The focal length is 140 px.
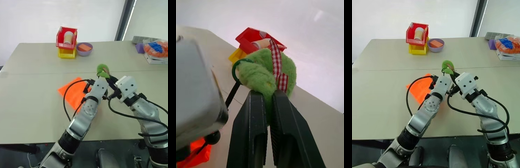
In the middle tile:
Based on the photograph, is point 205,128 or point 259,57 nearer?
point 205,128

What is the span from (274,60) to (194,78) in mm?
62

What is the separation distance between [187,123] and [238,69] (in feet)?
0.17

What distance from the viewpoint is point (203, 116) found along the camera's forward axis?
0.209 feet

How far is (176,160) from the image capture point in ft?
0.27

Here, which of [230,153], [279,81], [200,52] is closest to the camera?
[230,153]

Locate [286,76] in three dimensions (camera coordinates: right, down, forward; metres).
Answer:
(0.020, -0.006, 0.111)

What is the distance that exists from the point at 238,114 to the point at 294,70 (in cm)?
6.9

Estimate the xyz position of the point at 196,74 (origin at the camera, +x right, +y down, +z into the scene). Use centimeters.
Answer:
(-3.3, -0.5, 7.0)

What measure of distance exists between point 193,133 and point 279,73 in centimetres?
6.8

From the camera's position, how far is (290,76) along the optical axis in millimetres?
115

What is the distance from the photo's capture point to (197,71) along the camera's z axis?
0.07 metres

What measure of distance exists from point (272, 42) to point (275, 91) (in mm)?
48

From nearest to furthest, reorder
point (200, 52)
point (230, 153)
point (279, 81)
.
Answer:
point (230, 153)
point (200, 52)
point (279, 81)

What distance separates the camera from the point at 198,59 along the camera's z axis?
7.3 cm

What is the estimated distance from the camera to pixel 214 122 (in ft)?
0.24

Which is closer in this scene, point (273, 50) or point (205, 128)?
point (205, 128)

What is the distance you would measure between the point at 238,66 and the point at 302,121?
0.06 meters

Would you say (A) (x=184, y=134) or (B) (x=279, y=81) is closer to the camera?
(A) (x=184, y=134)

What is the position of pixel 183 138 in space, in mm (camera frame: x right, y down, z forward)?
(-39, 28, 68)

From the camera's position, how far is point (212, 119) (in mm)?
69

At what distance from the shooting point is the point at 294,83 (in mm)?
116

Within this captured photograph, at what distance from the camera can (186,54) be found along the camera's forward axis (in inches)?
2.93
